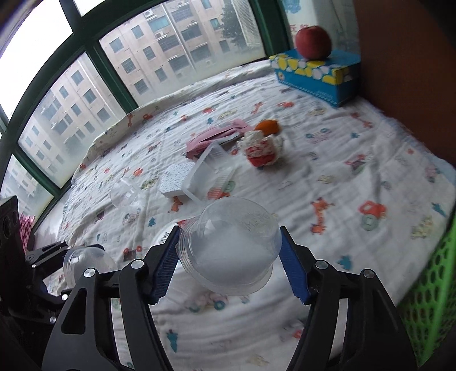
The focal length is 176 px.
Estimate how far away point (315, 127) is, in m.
0.274
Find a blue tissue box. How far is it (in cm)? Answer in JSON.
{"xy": [316, 76], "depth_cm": 27.3}
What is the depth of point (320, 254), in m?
0.157
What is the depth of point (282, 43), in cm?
51.7
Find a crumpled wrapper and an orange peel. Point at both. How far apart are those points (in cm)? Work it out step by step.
Crumpled wrapper: pixel (262, 150), depth ~ 22.9 cm
Orange peel: pixel (266, 127), depth ~ 29.2 cm
Difference in the image plane ~ 5.8 cm
Depth difference = 29.2 - 22.9 = 6.3 cm
Total distance = sqrt(difference in the image plane**2 + depth difference**2) = sqrt(5.8**2 + 6.3**2) = 8.6 cm
